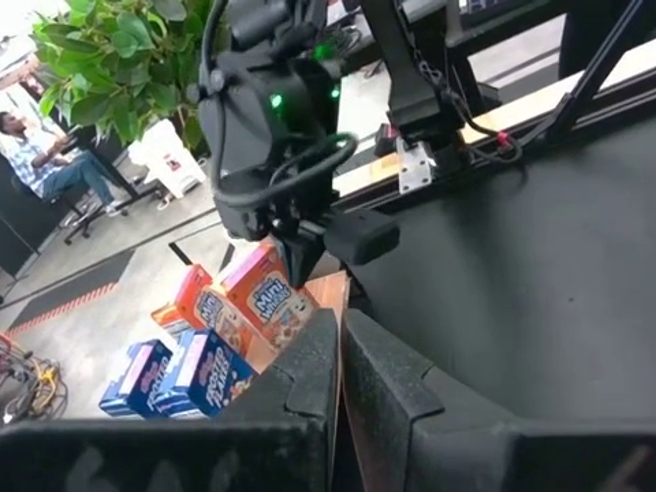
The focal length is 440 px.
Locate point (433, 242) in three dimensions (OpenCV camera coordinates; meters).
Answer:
(0.139, -0.005, 0.597)

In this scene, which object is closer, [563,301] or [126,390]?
[126,390]

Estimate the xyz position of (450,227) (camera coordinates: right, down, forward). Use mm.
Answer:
(162, -25, 603)

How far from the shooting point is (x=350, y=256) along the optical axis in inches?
13.87

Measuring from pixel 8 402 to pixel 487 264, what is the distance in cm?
329.3

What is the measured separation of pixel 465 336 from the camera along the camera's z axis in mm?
468

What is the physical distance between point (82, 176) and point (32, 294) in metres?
1.346

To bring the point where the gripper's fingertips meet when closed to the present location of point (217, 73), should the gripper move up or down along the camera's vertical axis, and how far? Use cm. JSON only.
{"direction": "up", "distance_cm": 13.5}

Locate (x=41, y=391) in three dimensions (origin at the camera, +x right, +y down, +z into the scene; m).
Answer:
(-1.809, 0.920, 2.650)

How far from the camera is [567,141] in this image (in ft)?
1.999

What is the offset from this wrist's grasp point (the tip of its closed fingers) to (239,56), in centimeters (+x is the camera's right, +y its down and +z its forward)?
(-6.3, -14.9, 18.9)

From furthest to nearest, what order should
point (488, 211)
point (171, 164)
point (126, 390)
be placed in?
point (171, 164), point (488, 211), point (126, 390)

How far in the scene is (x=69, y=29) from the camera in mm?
382

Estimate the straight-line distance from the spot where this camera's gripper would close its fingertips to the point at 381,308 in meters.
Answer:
0.456

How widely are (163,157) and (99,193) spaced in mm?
1343

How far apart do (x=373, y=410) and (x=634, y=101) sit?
66.7cm

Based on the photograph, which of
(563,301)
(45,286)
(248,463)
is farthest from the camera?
(45,286)

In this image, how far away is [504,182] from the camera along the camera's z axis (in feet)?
2.016

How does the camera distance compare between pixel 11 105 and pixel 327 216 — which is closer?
pixel 327 216

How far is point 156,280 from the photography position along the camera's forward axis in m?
3.022

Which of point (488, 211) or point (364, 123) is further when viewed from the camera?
point (364, 123)

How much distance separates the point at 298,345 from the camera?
83 millimetres

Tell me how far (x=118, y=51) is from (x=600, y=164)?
21.57 inches

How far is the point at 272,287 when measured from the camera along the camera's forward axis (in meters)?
0.486

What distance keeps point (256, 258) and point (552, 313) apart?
11.81 inches

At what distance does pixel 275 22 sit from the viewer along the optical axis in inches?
13.24

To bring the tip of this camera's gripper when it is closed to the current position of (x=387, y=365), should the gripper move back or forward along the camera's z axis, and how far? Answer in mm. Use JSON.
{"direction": "back", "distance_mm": 35}
